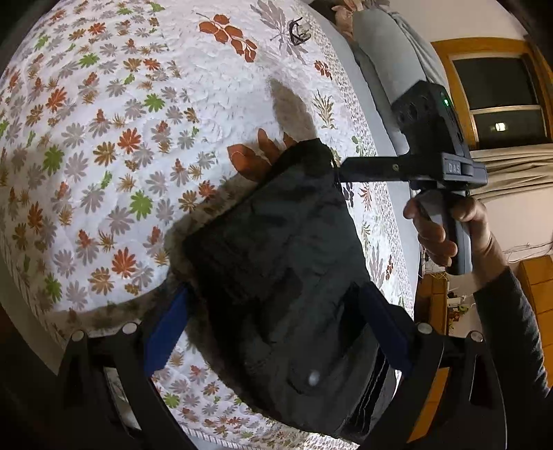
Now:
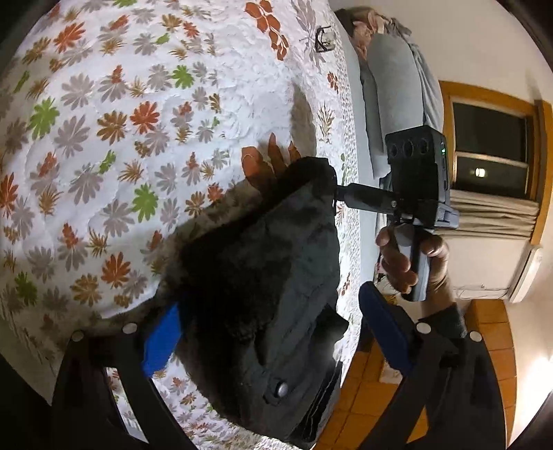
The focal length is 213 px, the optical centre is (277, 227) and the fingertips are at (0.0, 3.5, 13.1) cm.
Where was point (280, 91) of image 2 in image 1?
[259, 90]
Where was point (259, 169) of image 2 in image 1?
[251, 163]
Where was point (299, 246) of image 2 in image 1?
[297, 224]
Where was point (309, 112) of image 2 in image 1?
[300, 102]
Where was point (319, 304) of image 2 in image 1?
[340, 283]
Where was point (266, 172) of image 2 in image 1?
[261, 164]
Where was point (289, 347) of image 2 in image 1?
[307, 330]
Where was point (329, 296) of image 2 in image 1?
[354, 275]
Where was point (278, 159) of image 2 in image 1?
[273, 151]
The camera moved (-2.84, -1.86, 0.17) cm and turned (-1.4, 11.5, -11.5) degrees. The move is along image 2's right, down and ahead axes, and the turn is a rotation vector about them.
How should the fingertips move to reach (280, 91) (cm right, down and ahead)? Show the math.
Same point in image 1: (259, 90)
Lens distortion: noticeable, but triangulation still works here
With the camera's turn undone = (259, 90) rotated by (1.4, -11.5, 11.5) degrees = (244, 74)
Disparity in x = 244 - 280 = -36 px
Pixels from centre = 244 - 277 = -33 px
Depth = (focal length · move right - pixels from centre · move ahead) / disparity = (213 · (-2.84) - (-33) · 0.17) / (-36) = (-604.92 - (-5.61)) / (-36) = -599.31 / (-36) = 16.6 cm
Right of the camera ≈ 0.3 cm
Down from the camera ≈ -12.4 cm
From the fingertips = (right, down, depth) - fingertips = (0.3, -12.4, 16.6) - (0.0, 3.5, 13.1) = (0.3, -15.9, 3.5) cm
Between the fingers? no
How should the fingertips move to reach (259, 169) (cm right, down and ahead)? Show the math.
Same point in image 1: (251, 163)
Lens distortion: small
With the camera's turn undone = (251, 163) rotated by (1.4, -11.5, 11.5) degrees = (221, 146)
Disparity in x = 221 - 259 = -38 px
Pixels from centre = 221 - 277 = -56 px
Depth = (focal length · move right - pixels from centre · move ahead) / disparity = (213 · (-2.84) - (-56) · 0.17) / (-38) = (-604.92 - (-9.52)) / (-38) = -595.4 / (-38) = 15.7 cm
Right of the camera = (x - centre x) · depth / focal length = (259 - 277) · 15.7 / 213 = -1.3 cm
Down from the camera = (y - centre y) · depth / focal length = (169 - 227) · 15.7 / 213 = -4.3 cm
From the fingertips = (right, down, depth) - fingertips = (-1.3, -4.3, 15.7) - (0.0, 3.5, 13.1) = (-1.3, -7.8, 2.6) cm
Between the fingers? no
